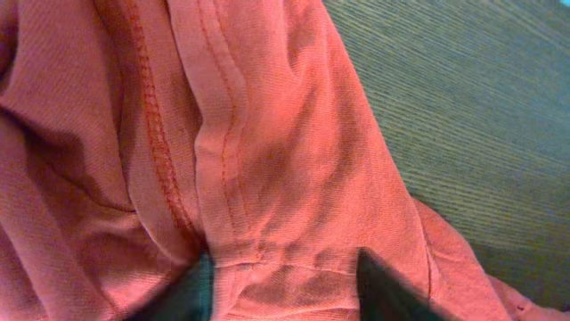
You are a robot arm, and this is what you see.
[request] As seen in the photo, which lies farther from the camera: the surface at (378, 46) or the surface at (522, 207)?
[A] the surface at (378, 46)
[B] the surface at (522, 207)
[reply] B
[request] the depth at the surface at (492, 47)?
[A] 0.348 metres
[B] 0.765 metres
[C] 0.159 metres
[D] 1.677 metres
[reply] C
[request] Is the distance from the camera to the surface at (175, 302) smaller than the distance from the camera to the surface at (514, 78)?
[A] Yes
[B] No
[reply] A
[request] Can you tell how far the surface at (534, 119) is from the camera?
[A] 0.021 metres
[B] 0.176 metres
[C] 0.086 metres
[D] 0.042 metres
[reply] B
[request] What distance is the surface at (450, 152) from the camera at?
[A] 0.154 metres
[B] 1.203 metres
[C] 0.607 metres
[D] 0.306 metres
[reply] A
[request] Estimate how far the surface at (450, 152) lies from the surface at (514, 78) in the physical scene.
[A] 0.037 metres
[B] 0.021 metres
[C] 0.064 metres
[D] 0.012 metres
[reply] C
